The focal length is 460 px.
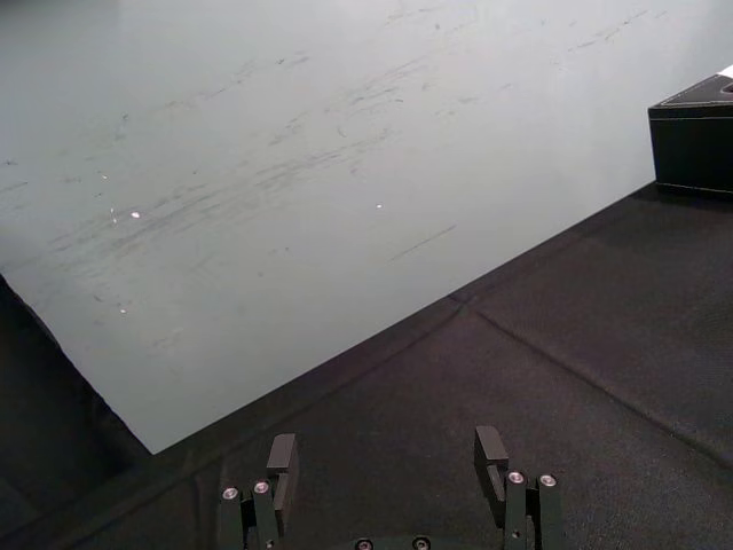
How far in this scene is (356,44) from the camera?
61.7 cm

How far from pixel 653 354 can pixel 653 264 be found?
150 millimetres

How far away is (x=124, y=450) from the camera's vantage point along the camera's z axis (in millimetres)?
647

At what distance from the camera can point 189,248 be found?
2.078 ft

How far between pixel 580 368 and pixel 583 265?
0.591 ft

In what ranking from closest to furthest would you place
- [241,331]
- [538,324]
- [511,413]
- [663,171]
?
[511,413], [538,324], [663,171], [241,331]

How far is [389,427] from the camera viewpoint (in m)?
0.43

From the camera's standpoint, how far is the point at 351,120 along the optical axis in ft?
2.12

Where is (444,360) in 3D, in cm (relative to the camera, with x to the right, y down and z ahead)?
(7.9, 9.1, 48.5)

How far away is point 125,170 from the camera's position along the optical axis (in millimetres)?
591

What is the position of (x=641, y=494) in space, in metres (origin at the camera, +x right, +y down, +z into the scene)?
(0.154, 0.124, 0.255)

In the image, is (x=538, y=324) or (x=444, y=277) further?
(x=444, y=277)

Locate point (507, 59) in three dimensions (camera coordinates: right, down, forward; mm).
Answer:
(209, -329, 686)

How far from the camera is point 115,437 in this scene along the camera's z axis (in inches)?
25.33

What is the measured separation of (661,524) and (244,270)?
56.1 centimetres

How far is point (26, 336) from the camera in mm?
585

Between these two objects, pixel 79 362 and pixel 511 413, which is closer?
pixel 511 413

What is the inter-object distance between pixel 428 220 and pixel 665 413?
18.79 inches

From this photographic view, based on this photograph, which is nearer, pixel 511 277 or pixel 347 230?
pixel 511 277

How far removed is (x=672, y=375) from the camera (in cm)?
32.2

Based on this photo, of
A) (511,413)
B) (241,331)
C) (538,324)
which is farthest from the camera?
(241,331)

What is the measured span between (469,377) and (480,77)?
0.47 metres

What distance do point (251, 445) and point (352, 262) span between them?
1.028 feet
